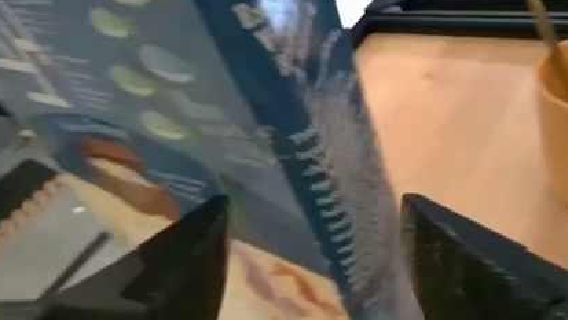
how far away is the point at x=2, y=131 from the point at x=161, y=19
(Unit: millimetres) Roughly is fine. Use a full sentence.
As the crow flies, the point at x=161, y=19 to the point at x=2, y=131 is 3173mm.
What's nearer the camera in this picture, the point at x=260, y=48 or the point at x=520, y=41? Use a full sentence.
Looking at the point at x=260, y=48 and the point at x=520, y=41, what sits nearer the lens is the point at x=260, y=48.
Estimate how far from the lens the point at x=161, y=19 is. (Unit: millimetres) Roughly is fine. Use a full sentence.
Seen from the camera, the point at x=161, y=19 lies at a depth of 113mm.
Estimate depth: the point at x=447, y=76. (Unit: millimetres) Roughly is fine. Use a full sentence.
Seen from the camera, the point at x=447, y=76 lies at a depth of 476mm.
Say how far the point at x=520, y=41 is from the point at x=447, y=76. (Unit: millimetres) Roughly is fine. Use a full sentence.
The actual distance between the point at x=520, y=41 and the point at x=447, y=76 is close to 88mm.
